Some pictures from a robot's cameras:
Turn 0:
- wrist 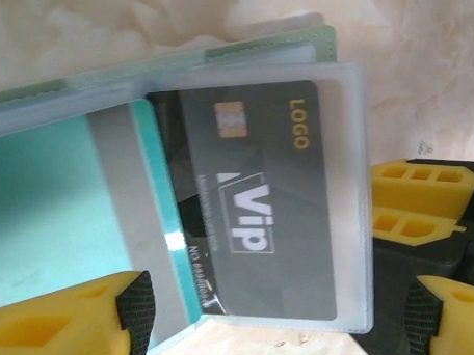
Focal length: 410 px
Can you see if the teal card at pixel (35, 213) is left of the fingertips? yep
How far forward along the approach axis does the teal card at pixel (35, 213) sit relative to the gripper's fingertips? Approximately 0.022 metres.
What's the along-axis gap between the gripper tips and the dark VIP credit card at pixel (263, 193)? 0.038 metres along the approach axis.
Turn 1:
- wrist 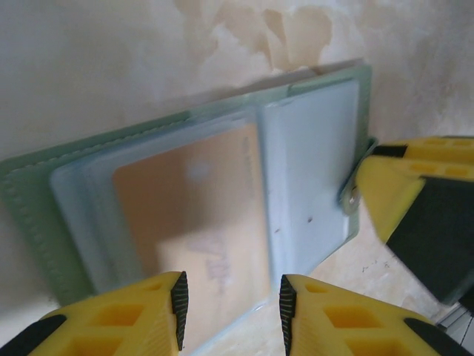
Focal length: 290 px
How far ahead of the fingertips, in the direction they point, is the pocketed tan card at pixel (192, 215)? Roughly 0.024 metres ahead of the tips.
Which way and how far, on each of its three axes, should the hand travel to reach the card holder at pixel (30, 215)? 0.058 metres to the left, 0.027 metres up and 0.001 metres back to get there.
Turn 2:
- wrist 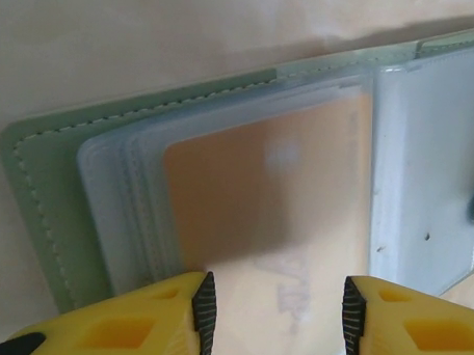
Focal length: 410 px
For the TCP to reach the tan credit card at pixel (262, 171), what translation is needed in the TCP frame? 0.005 metres to the left, 0.021 metres up and 0.019 metres forward to reach the tan credit card at pixel (262, 171).
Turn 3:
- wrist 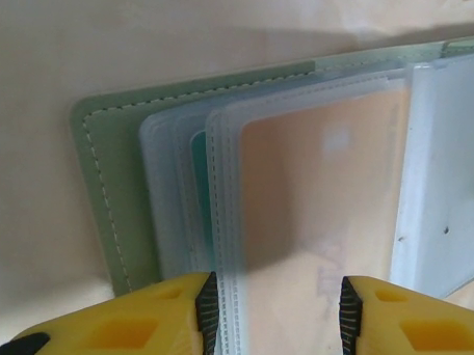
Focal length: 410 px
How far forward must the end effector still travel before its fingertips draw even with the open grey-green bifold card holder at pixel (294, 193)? Something like 0.018 metres.
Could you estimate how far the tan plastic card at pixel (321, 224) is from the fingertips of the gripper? Close to 0.024 metres.
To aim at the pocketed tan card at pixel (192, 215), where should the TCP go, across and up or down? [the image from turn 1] Slide 0.016 metres to the left and 0.012 metres up.
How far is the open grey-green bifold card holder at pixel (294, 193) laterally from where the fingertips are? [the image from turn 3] Estimate: 0.004 metres to the right.
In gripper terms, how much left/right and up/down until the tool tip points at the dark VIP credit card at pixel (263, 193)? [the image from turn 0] Go 0.005 metres to the left and 0.003 metres up.
